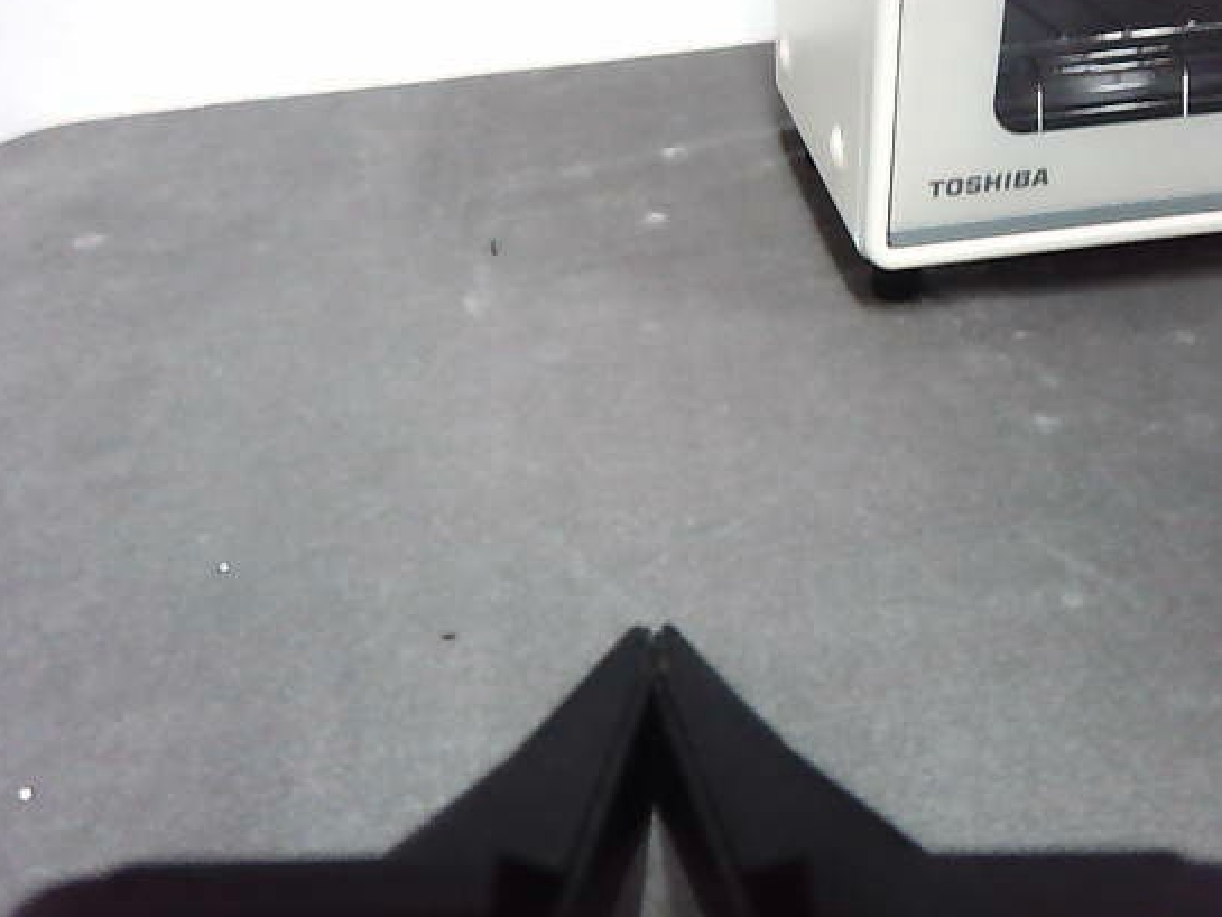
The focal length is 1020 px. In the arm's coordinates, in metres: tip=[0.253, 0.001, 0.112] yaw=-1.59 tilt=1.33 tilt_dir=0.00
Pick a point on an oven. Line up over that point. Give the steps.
Oven: at (1086, 81)
Spot straight below the gripper: below the picture
Error right in the picture: about 0.140 m
Error up in the picture: about 0.258 m
Picture right, in the arm's axes = (cos(yaw), sin(yaw)) = (cos(-1.59), sin(-1.59)) = (-0.019, -1.000)
Picture up, in the arm's axes = (-sin(yaw), cos(yaw)) = (1.000, -0.019)
Move = error right * picture right + error up * picture up = 0.140 * (-0.019, -1.000) + 0.258 * (1.000, -0.019) = (0.255, -0.145) m
New position = tip + move = (0.253, 0.001) + (0.255, -0.145) = (0.508, -0.144) m
Distance to move = sqrt(0.255^2 + (-0.145)^2) = 0.293 m
Already lined up (within 0.02 m)? 0.293 >= 0.02, so no
